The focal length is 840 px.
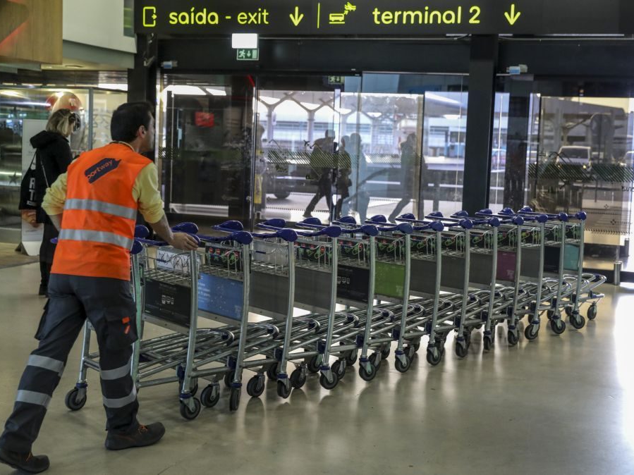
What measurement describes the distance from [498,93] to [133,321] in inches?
285

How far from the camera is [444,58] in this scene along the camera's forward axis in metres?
10.4

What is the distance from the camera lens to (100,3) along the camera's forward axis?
34.7ft

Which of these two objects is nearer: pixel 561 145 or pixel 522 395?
pixel 522 395

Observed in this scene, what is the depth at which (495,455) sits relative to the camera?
435 cm

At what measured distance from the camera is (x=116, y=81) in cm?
1362

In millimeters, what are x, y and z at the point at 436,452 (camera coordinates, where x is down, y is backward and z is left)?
(1119, -4351, -619)

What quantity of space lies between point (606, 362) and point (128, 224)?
13.3ft

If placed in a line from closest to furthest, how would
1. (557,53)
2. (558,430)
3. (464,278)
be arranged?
(558,430)
(464,278)
(557,53)

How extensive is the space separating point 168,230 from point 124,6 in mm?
7648

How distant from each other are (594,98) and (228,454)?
7.42 m

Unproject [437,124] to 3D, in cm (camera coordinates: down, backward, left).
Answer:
(-144, -1066, -154)

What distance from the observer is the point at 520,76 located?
10100 millimetres

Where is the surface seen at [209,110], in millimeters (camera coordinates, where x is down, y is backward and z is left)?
(-1745, -11548, 1477)

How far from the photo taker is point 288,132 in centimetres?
1132

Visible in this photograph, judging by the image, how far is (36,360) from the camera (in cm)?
389

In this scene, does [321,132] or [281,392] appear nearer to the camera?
[281,392]

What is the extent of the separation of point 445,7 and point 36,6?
4388mm

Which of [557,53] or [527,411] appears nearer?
[527,411]

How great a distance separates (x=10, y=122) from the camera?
11.5 metres

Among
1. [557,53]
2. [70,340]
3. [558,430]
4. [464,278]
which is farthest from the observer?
[557,53]

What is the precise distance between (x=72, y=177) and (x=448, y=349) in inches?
143

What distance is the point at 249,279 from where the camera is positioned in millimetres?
4957
